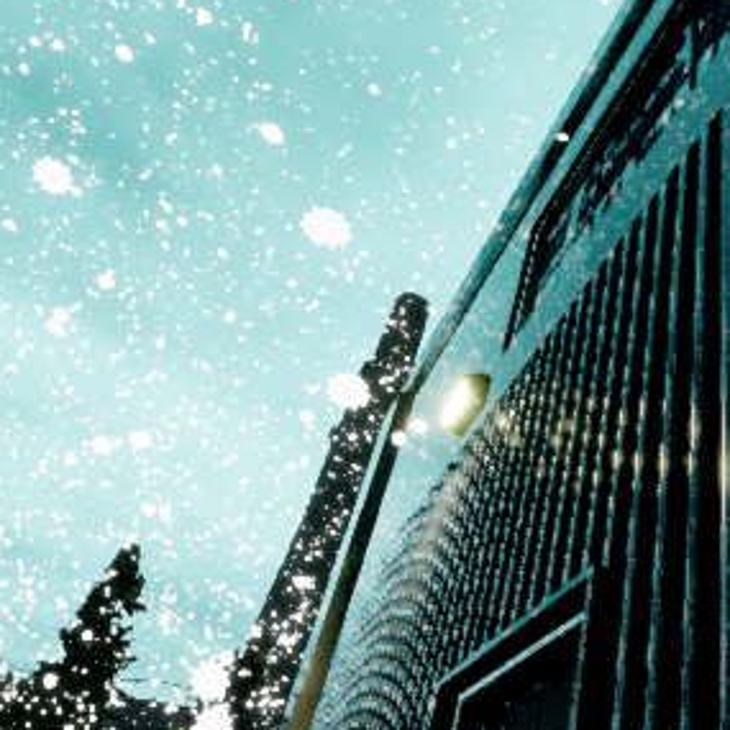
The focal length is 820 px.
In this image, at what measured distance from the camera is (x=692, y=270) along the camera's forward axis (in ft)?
9.97

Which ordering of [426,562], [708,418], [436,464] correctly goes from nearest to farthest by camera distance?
[708,418] < [426,562] < [436,464]

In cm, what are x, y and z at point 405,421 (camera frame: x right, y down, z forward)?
(51, 65, 961)

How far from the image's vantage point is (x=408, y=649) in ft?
16.7

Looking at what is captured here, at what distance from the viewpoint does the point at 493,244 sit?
25.4ft

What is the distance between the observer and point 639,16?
5721 millimetres

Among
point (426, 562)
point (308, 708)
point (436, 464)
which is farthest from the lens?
point (308, 708)

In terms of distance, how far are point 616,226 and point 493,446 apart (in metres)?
1.54

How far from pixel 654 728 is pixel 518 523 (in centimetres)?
181

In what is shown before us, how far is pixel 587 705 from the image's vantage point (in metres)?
2.47

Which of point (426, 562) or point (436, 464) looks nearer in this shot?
point (426, 562)

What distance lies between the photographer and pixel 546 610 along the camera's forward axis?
3.03 metres

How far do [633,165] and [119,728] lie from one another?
50407 mm

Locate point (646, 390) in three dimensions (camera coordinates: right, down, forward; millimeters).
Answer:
(1061, 93, 3021)

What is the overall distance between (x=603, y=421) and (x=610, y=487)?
0.42m

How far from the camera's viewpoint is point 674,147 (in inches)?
151

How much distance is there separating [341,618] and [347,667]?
1195 millimetres

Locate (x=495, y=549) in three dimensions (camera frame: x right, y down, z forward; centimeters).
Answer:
(67, 92, 411)

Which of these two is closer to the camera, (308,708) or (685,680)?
(685,680)

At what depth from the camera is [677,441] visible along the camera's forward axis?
2.61 meters

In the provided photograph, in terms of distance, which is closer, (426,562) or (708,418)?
(708,418)

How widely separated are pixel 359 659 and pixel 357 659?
0.38 ft

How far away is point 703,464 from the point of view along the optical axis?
2.39 metres
